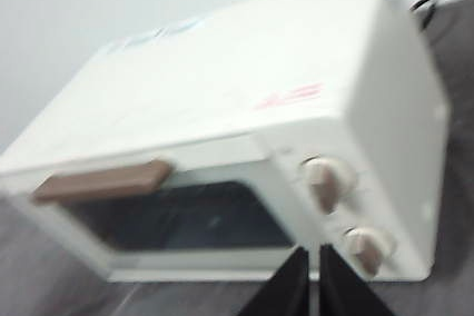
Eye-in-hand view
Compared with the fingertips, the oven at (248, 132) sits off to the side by 4.0 cm to the left.
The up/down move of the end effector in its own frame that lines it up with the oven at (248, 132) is 3.8 cm down.
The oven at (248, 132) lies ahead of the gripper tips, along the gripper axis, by 19.4 cm.
